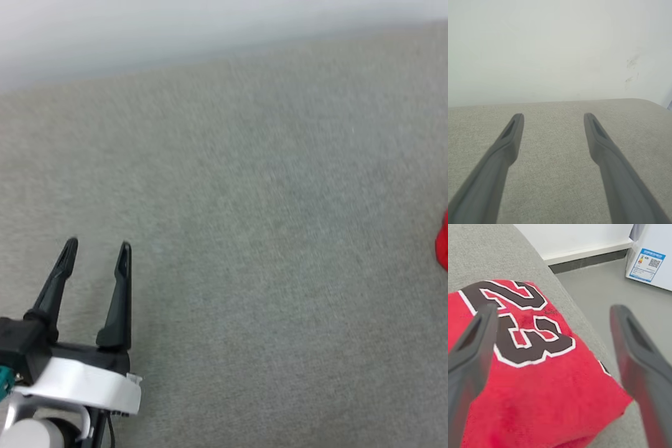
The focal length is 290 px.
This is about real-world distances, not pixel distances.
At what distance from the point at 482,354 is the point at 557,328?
14.2cm

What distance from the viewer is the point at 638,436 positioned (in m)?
0.230

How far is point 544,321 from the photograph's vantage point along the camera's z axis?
22.6 cm

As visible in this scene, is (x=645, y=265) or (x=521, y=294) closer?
(x=521, y=294)

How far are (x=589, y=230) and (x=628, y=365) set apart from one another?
74.7cm

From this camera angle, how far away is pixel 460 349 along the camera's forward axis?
86 mm

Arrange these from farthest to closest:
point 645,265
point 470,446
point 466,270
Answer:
1. point 645,265
2. point 466,270
3. point 470,446

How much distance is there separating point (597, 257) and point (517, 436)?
761 mm

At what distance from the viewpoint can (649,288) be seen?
89.7cm

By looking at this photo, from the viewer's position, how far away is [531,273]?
34.3cm

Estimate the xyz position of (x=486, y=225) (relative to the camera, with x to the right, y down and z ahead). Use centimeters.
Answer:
(-10.9, -16.3, 39.5)

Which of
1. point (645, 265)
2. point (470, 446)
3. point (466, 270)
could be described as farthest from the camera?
point (645, 265)

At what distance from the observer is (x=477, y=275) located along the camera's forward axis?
1.014 feet

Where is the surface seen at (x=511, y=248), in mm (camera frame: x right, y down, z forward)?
(-66, -118, 367)

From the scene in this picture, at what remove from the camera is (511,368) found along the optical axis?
18.7cm

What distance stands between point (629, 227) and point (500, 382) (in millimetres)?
778

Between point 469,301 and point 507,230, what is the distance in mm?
236

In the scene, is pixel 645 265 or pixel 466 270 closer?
pixel 466 270

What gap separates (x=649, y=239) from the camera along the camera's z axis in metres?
0.761

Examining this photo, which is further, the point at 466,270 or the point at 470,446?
the point at 466,270

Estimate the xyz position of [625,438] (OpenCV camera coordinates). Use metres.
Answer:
(0.050, 0.077, 0.227)

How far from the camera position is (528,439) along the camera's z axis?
175 millimetres

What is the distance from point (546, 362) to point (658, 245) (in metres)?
0.691
